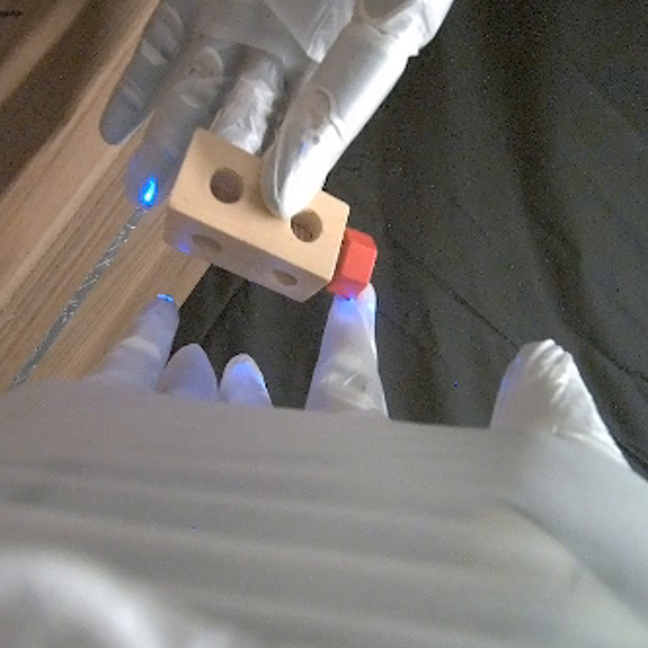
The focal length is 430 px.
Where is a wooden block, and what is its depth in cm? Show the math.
Pixel: (223, 229)
Edge pixels: (176, 184), (337, 252)
Span in the image = sqrt((337 - 176)**2 + (252 - 184)**2) = 175 px
Actual span ~ 6.1 cm
Distance from the camera = focal length * actual span / span in the image = 430 * 6.1 / 175 = 15.0 cm
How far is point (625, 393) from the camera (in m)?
0.681
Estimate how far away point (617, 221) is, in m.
0.696
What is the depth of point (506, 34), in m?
0.705
